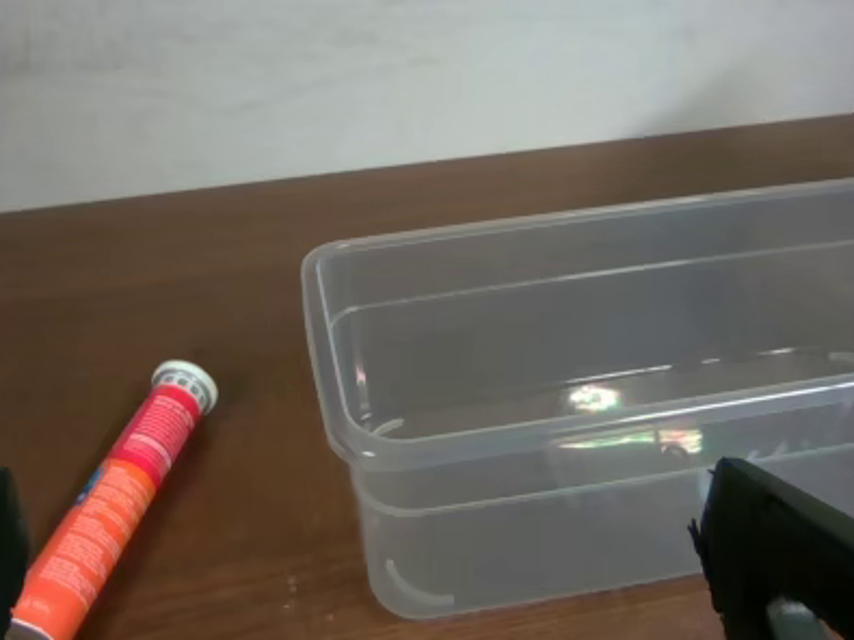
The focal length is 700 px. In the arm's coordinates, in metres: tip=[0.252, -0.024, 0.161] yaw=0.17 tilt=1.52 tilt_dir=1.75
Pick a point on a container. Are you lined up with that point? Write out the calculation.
Container: at (792, 327)
Going straight down, the gripper lands: below the image
Offset right in the image ~ 0.218 m
Offset up in the image ~ 0.243 m
Image right, in the arm's axes = (cos(yaw), sin(yaw)) = (cos(0.17), sin(0.17)) = (0.986, 0.169)
Image up, in the arm's axes = (-sin(yaw), cos(yaw)) = (-0.169, 0.986)
Move = offset right * image right + offset up * image up = 0.218 * (0.986, 0.169) + 0.243 * (-0.169, 0.986) = (0.174, 0.276) m
New position = tip + move = (0.252, -0.024) + (0.174, 0.276) = (0.426, 0.252) m
Distance to move = sqrt(0.174**2 + 0.276**2) = 0.326 m
Lined up (within 0.02 m)? 0.326 >= 0.02, so no
